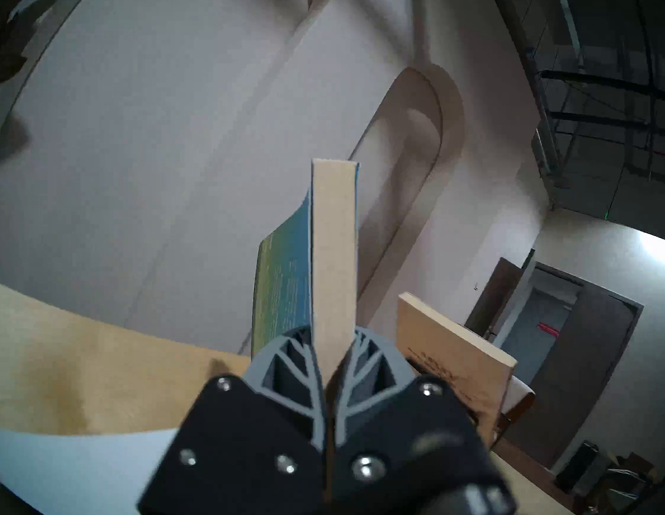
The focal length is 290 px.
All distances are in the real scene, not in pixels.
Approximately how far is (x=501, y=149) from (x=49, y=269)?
9.501 feet

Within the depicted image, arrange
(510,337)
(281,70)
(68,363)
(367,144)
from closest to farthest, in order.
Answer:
(68,363)
(281,70)
(367,144)
(510,337)

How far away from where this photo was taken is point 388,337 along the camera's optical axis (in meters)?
2.06

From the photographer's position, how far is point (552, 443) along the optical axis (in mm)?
2742

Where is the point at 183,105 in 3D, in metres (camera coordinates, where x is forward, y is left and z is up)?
(1.063, 0.601, 0.607)

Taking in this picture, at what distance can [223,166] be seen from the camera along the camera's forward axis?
109.1cm

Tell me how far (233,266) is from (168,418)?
1059 mm

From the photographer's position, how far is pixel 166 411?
255 millimetres

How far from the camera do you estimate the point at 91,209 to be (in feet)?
3.31

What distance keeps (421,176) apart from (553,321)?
4502mm

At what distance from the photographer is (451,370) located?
0.970 feet

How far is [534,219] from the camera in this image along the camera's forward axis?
3502 millimetres

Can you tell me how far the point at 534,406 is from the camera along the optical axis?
301.7 cm

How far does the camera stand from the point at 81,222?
1001 mm

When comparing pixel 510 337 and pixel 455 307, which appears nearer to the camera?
pixel 455 307

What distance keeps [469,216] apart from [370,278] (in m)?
0.92

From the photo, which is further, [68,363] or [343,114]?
[343,114]

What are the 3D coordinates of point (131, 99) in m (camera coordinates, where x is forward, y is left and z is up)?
(0.953, 0.766, 0.596)

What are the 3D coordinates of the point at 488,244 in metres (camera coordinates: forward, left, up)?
(2.971, -1.676, 0.133)

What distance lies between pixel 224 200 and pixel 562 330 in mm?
3907

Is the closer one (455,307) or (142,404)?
(142,404)

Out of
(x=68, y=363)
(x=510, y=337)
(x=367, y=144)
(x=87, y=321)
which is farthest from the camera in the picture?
(x=510, y=337)

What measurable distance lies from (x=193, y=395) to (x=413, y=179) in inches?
75.90
